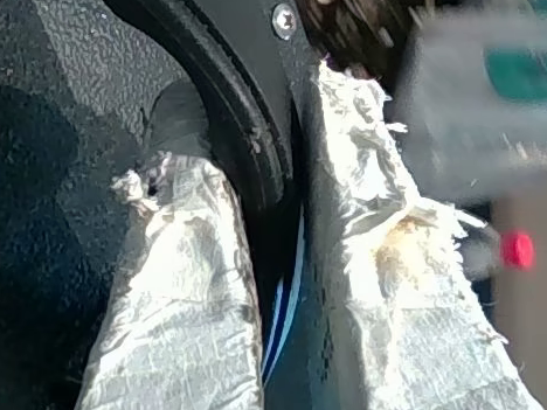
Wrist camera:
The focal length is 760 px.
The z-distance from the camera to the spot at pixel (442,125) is 663 mm.
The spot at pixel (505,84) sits 664 mm from the camera.
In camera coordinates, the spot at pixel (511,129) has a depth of 652 mm.
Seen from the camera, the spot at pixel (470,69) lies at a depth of 670 mm.
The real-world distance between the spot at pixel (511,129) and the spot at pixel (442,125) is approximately 56 mm.
